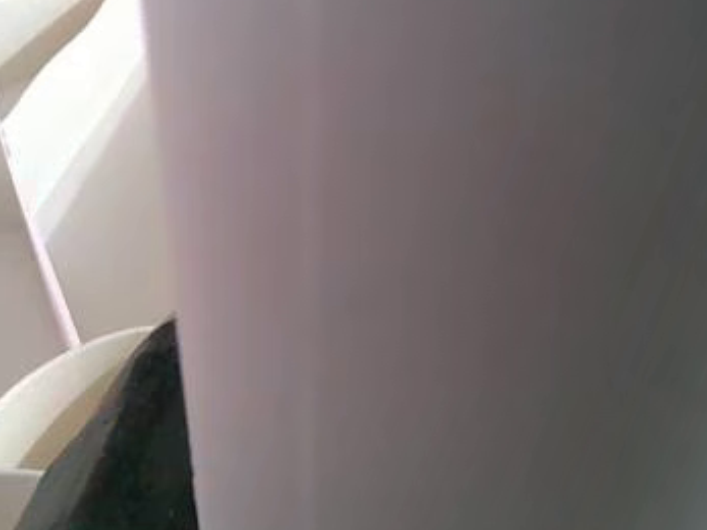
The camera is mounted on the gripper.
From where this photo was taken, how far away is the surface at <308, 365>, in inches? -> 2.2
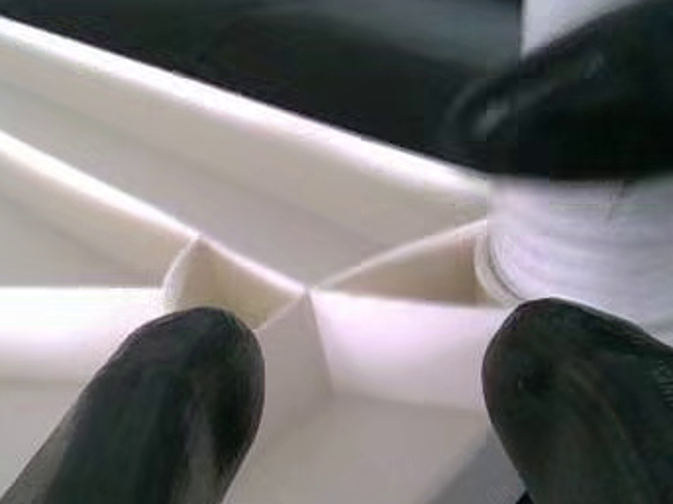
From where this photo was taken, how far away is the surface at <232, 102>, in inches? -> 7.4
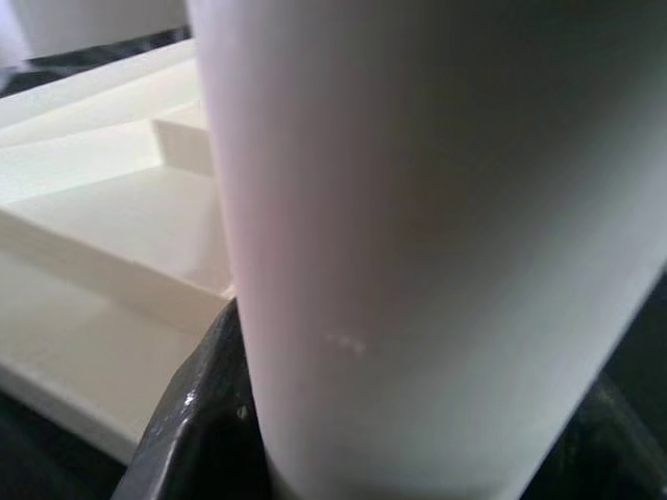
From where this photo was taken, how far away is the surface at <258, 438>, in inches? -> 2.4
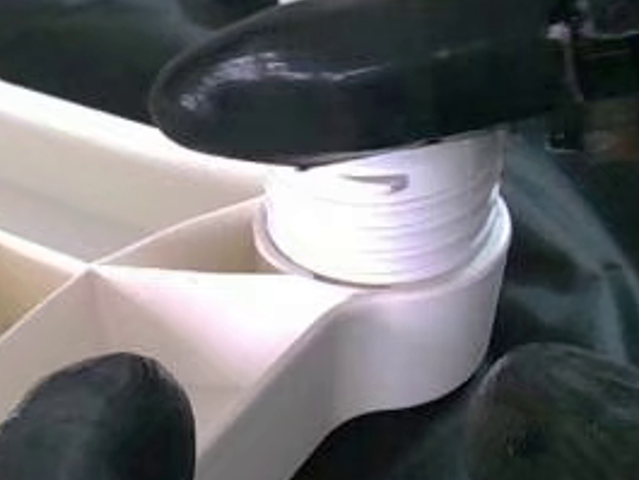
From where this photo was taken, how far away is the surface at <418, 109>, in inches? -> 6.2
